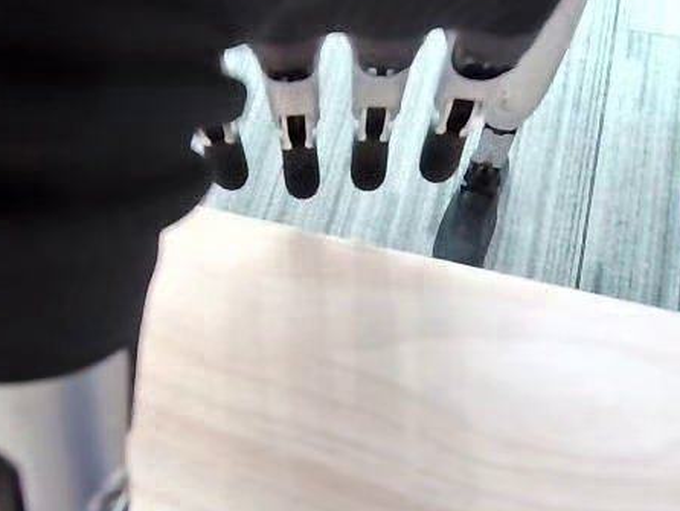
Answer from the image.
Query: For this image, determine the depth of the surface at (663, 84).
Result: Roughly 77.5cm.
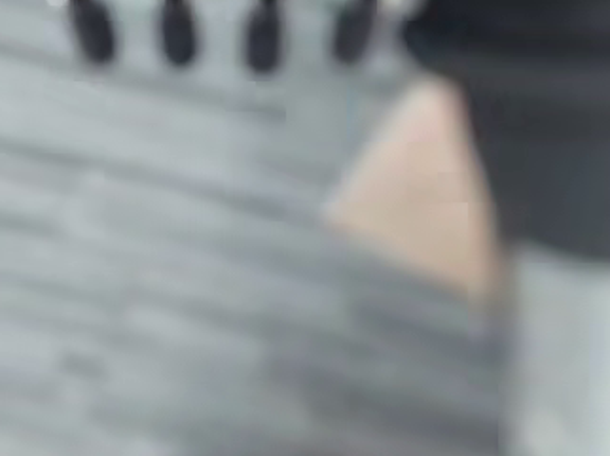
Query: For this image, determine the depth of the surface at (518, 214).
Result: Roughly 12.8cm.
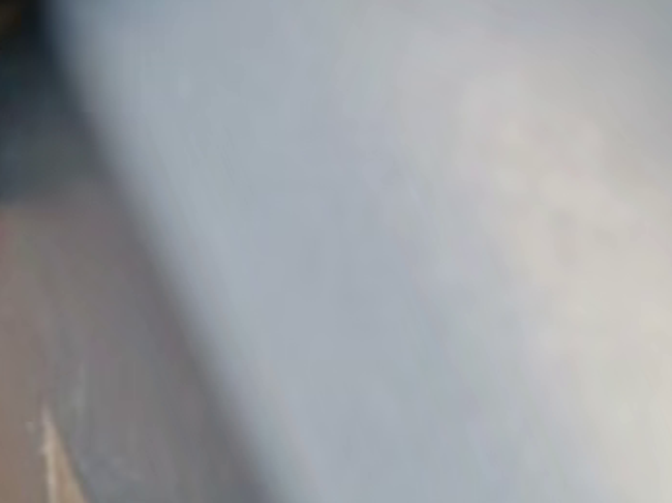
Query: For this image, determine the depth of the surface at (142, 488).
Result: Roughly 8.2cm.
